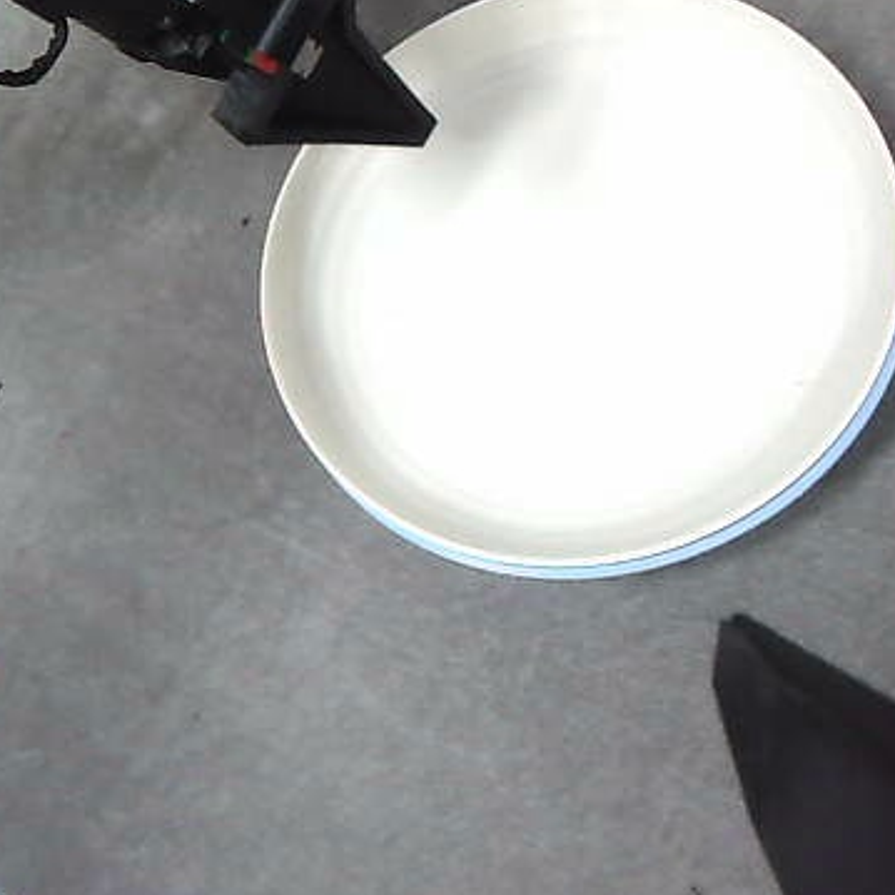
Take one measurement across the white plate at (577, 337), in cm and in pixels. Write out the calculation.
Real size ~ 20.3 cm
Opposite edges: (377, 518), (807, 43)
Size in the image = sqrt((807 - 377)**2 + (518 - 43)**2) = 641 px
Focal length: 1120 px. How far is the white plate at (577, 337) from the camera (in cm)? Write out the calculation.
Distance from the camera = focal length * real size / size in the image = 1120 * 20.3 / 641 = 35.5 cm
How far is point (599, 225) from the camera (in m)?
0.391
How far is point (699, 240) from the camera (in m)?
0.376
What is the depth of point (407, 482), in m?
0.370
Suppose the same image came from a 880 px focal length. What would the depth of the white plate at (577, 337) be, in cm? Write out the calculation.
Distance from the camera = focal length * real size / size in the image = 880 * 20.3 / 641 = 27.9 cm
